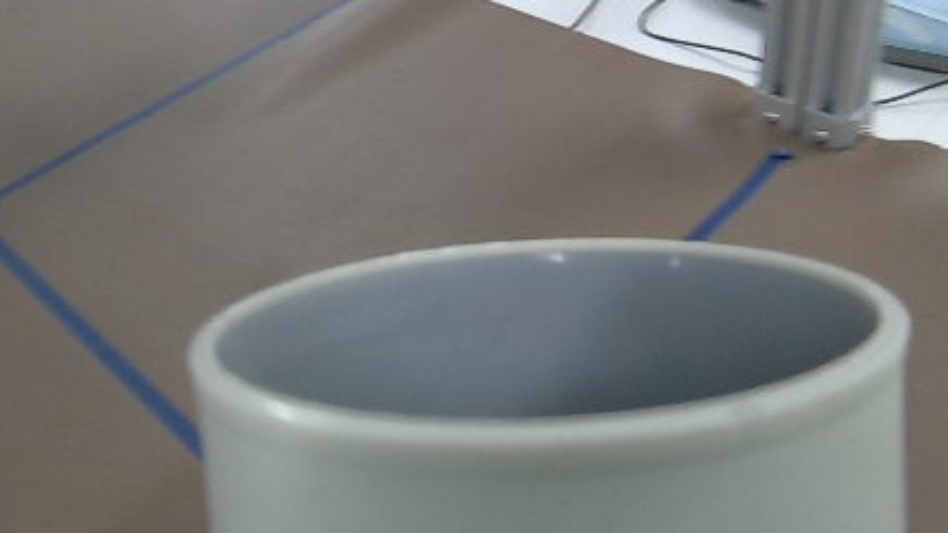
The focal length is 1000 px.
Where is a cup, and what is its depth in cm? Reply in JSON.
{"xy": [556, 506], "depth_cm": 11.1}
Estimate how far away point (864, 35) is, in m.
0.556
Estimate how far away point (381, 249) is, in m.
0.588
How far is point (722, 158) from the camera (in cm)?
61.6
